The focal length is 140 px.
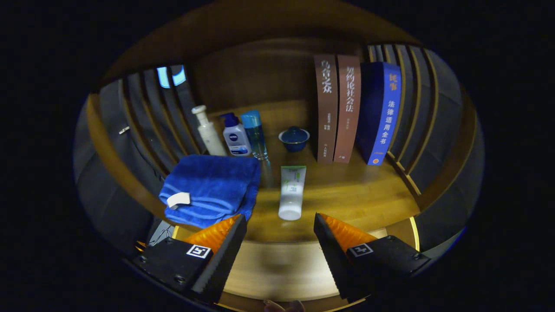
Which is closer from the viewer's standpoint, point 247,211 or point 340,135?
point 247,211

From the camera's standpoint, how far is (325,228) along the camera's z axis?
0.11 metres

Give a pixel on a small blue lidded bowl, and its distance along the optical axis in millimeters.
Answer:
(294, 138), 326 millimeters

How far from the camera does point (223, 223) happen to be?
0.12 metres

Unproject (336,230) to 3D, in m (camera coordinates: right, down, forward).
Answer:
(0.047, 0.066, 0.099)

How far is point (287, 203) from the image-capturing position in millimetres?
199

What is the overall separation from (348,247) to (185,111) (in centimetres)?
44.0

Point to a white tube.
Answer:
[292, 193]

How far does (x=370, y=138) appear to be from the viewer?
26.4cm

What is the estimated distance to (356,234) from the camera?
8.6 centimetres

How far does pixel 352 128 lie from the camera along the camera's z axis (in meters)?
0.24

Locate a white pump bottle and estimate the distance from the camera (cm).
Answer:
[208, 132], 29.6 cm

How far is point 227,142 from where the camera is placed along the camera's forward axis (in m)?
0.34

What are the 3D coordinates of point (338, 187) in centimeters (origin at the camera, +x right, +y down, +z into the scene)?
(11.1, 5.6, 24.8)

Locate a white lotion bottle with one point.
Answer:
(236, 138)

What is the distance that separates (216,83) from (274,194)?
0.38 m

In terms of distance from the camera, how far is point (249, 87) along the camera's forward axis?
0.34m

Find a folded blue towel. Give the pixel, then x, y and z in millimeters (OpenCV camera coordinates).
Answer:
(212, 189), at (-107, 49, 203)

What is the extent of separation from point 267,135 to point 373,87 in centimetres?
33.9

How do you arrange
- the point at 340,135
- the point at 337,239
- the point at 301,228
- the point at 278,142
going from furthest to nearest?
the point at 278,142
the point at 340,135
the point at 301,228
the point at 337,239

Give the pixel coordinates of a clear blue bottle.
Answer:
[255, 134]

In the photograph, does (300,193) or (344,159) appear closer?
(300,193)

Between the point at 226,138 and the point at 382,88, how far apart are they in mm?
367
